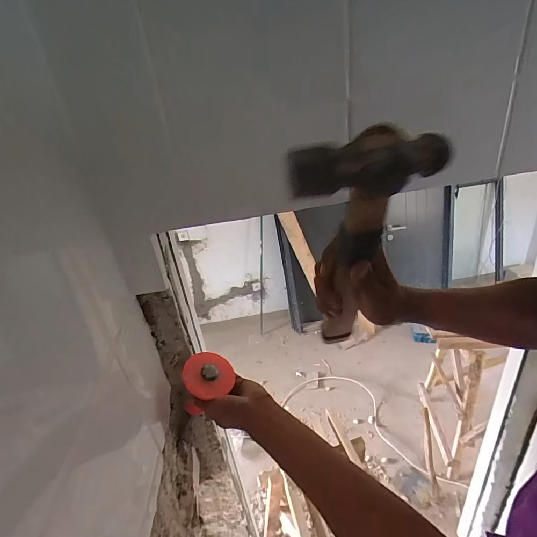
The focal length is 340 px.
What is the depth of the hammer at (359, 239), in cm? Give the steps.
Opposite edges: (347, 143), (347, 338)
Real size across the line of sight ≈ 18.6 cm
Size in pixels = 338 − 143 = 195 px
Depth = focal length × real size ÷ size in pixels = 340 × 18.6 ÷ 195 = 32.4 cm
